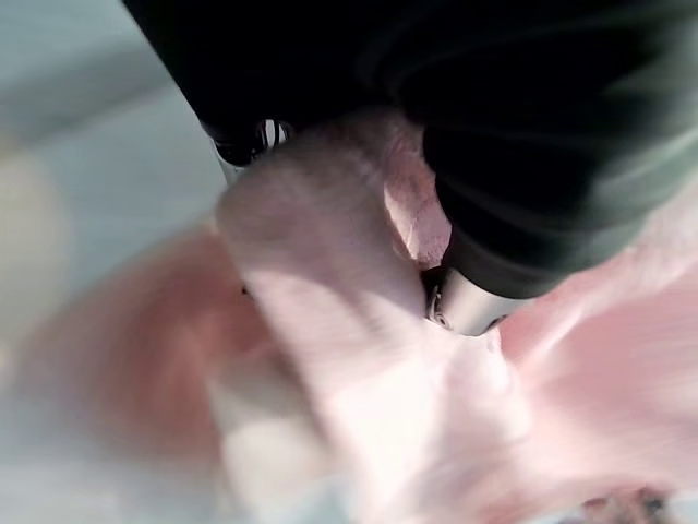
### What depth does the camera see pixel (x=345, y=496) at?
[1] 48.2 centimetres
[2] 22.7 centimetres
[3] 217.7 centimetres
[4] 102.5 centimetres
2

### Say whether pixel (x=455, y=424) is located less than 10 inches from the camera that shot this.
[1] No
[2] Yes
2

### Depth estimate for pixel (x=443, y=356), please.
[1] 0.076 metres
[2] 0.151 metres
2

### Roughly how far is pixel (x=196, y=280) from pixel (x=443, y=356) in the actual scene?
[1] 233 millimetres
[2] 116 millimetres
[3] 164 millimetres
3

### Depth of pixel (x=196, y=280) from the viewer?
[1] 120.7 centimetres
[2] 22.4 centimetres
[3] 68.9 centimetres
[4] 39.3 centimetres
2

